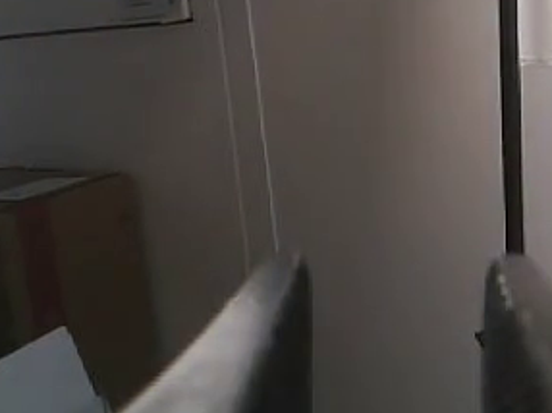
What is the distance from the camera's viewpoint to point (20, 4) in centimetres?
177.9

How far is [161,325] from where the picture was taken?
176.7 centimetres

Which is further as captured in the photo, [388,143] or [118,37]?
[118,37]

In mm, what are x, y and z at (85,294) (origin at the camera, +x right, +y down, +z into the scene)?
(-310, 140, 1672)

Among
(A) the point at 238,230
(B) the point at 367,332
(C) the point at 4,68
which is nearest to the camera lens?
(B) the point at 367,332

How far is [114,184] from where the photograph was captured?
1.712m

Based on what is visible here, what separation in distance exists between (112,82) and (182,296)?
39.1 cm

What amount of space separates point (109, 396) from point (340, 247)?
0.512 m

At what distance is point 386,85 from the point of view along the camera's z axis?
1.322m

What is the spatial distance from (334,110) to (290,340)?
1.304 metres

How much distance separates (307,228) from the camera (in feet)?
4.907

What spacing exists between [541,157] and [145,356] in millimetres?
874

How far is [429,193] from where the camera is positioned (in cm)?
132.1

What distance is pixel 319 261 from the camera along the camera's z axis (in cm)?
149.6

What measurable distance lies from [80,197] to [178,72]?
0.885ft

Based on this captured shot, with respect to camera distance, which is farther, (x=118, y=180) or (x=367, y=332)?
(x=118, y=180)

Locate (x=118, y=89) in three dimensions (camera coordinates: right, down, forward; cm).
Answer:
(-27.2, -20.4, 168.4)

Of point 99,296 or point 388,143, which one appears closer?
point 388,143

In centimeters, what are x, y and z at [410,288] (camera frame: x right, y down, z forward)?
(19.3, 11.8, 138.8)

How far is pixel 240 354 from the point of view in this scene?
9.4 centimetres

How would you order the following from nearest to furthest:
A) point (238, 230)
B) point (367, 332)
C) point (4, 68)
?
point (367, 332), point (238, 230), point (4, 68)

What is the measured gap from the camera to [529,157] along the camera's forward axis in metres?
1.175

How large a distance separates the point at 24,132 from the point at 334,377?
774 millimetres
